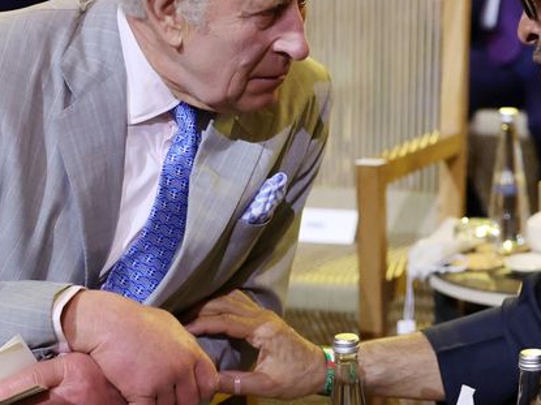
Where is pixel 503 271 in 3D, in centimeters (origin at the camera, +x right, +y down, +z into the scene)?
(50, 15, 309)

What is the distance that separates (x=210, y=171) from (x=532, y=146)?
2.48 metres

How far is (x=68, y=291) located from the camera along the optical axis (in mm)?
1972

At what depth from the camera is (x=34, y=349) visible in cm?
196

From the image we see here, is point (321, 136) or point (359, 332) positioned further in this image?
point (359, 332)

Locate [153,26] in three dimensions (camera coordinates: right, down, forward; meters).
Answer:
(-0.17, -0.25, 2.11)

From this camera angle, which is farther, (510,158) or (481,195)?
(481,195)

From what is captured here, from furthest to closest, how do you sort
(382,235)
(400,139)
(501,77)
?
(501,77)
(400,139)
(382,235)

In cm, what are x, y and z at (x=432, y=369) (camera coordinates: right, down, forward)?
(24, 25, 214)

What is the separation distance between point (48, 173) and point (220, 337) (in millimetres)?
363

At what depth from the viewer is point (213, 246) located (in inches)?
84.7

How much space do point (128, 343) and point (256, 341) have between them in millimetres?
278

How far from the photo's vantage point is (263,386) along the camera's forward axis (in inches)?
83.2

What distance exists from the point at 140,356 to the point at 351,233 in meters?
1.89

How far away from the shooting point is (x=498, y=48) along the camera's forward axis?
4744 mm

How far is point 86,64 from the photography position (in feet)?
7.01

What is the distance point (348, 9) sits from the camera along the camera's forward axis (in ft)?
12.8

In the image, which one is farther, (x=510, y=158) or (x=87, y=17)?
(x=510, y=158)

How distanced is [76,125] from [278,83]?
296mm

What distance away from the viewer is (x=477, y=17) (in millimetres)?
4880

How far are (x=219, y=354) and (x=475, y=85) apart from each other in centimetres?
260

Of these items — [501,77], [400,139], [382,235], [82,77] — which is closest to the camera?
[82,77]

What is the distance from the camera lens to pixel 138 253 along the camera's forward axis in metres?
2.17
